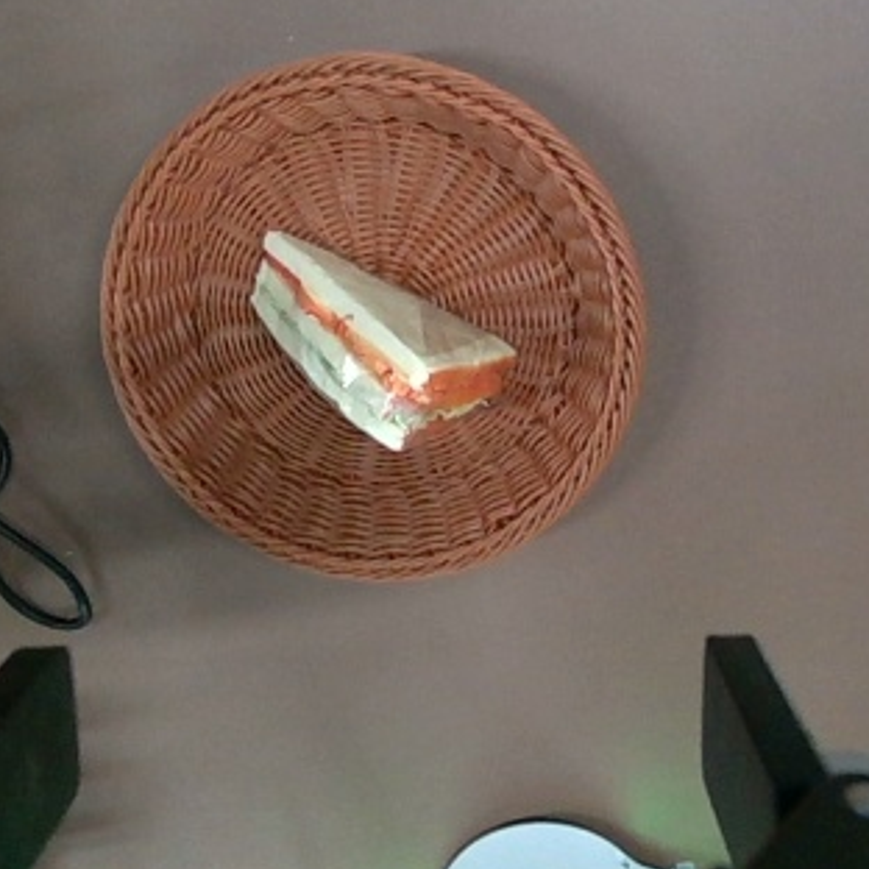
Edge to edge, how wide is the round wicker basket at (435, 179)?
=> 28.8 centimetres
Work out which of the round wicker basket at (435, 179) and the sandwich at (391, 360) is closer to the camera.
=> The sandwich
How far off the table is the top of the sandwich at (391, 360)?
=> 12.8 centimetres
